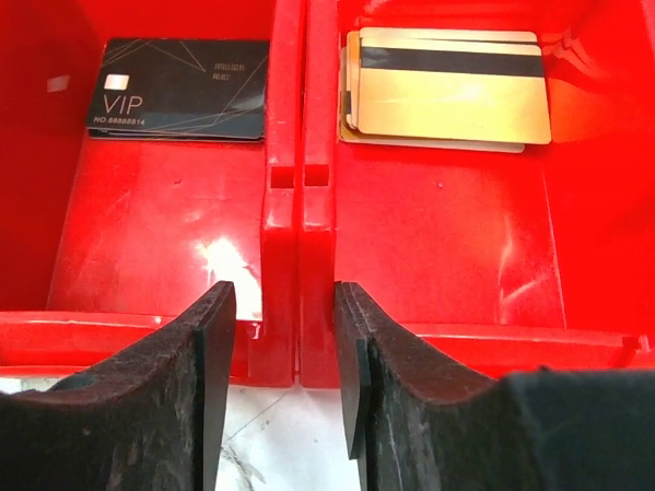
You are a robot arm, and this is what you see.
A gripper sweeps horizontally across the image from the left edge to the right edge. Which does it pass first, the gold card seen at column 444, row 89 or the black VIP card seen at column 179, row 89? the black VIP card
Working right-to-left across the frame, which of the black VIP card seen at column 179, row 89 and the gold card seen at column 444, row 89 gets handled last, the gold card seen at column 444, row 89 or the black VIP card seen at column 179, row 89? the black VIP card
